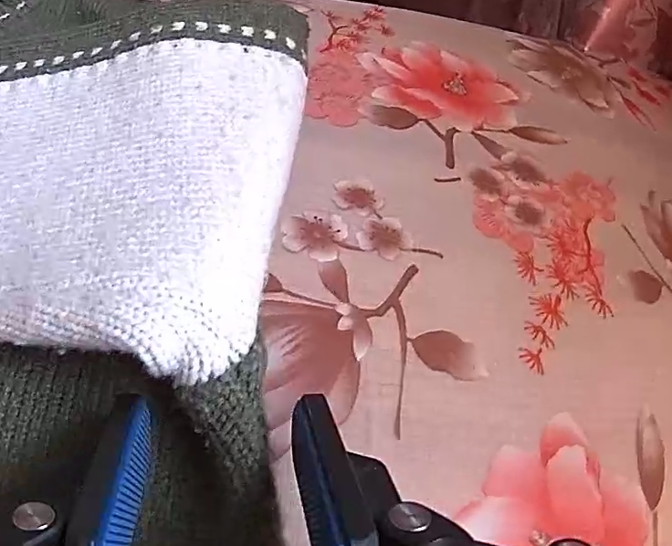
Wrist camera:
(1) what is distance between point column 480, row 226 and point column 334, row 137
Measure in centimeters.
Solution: 7 cm or so.
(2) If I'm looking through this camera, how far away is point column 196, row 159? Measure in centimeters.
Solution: Roughly 15 cm.
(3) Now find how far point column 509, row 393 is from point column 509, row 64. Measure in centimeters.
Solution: Roughly 20 cm in a straight line.
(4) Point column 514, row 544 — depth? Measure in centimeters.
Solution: Estimated at 13 cm.
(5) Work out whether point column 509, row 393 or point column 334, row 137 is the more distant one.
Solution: That would be point column 334, row 137.
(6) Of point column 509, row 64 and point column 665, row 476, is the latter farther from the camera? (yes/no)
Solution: No.
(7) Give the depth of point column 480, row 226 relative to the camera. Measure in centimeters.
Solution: Looks like 20 cm.
